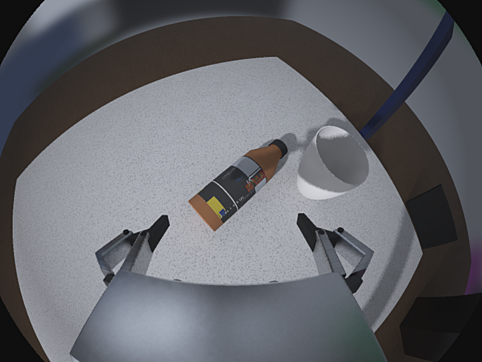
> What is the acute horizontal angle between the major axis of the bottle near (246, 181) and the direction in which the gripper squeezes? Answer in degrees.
44
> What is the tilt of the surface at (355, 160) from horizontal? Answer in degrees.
88
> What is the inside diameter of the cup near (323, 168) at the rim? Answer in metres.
0.085
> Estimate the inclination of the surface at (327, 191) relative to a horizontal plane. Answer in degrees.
86
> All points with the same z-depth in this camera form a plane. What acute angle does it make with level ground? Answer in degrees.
24
